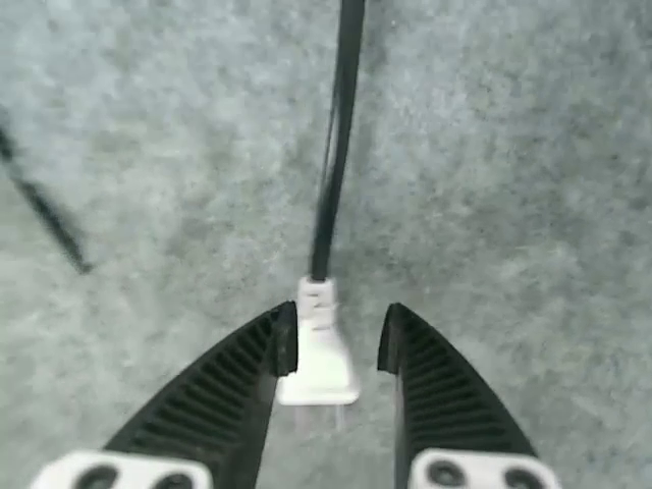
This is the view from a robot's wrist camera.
Say the depth of the spot at (422, 426).
A. 58 mm
B. 85 mm
B. 85 mm
Estimate depth: the spot at (143, 80).
A. 18 mm
B. 34 mm
C. 63 mm
D. 118 mm
D. 118 mm
Find the distance between the spot at (519, 471) and the spot at (21, 173).
A. 136 mm
B. 47 mm
C. 28 mm
D. 80 mm
A. 136 mm
